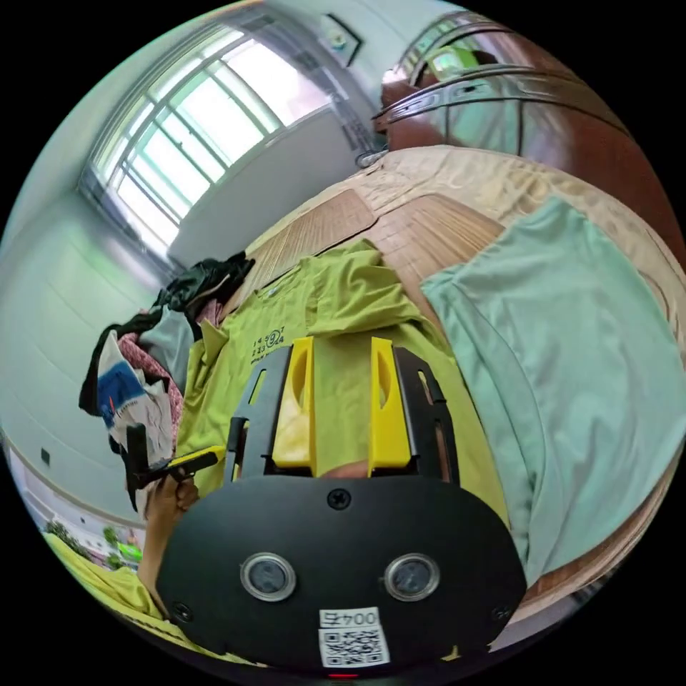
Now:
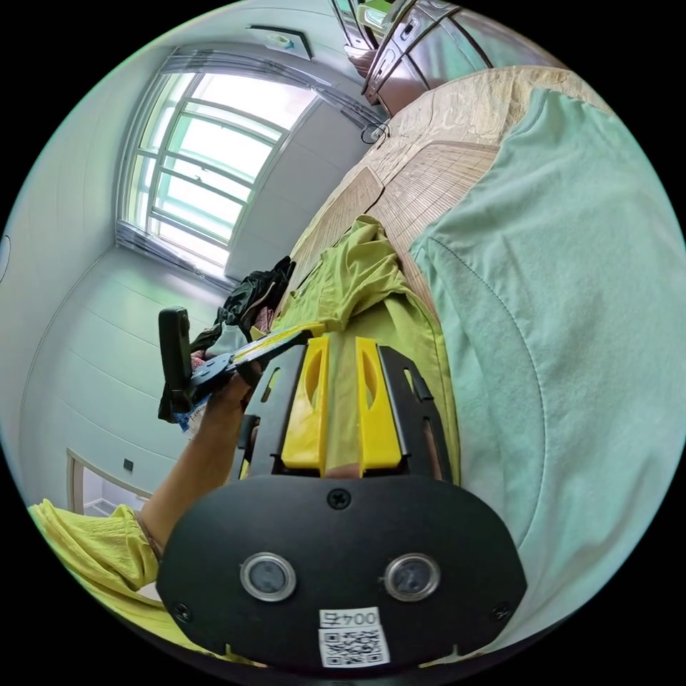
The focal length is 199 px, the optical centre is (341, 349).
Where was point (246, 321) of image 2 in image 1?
[191, 310]
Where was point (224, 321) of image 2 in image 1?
[167, 306]
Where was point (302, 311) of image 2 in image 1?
[272, 313]
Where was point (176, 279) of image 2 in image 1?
[118, 245]
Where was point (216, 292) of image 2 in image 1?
[152, 271]
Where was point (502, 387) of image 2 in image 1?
[511, 391]
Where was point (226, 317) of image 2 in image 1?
[169, 301]
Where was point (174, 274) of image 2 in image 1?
[117, 239]
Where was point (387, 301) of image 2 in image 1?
[404, 325]
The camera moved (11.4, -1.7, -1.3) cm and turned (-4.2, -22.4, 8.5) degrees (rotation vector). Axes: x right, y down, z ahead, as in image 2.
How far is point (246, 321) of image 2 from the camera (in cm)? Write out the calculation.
Match in image 1: (191, 310)
Lens distortion: too large to triangulate
Depth ~ 90.8 cm
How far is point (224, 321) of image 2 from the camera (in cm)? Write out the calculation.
Match in image 1: (167, 306)
Lens distortion: too large to triangulate
Depth ~ 91.8 cm
